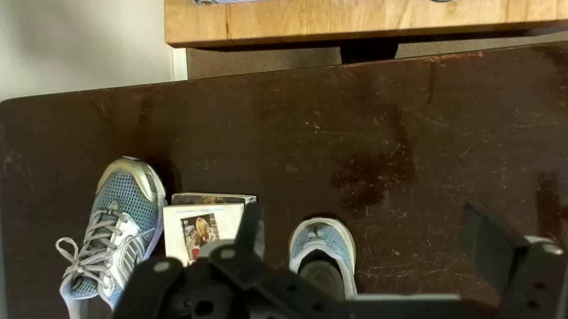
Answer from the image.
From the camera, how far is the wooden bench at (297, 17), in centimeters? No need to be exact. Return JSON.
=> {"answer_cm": 51}
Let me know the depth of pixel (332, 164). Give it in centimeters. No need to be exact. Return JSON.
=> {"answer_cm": 50}
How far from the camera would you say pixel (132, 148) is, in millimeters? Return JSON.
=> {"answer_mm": 562}
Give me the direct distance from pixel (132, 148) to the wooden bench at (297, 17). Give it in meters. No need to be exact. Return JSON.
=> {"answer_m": 0.31}
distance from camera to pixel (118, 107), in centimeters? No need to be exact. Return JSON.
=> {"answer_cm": 57}
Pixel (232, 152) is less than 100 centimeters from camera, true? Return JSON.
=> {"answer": true}
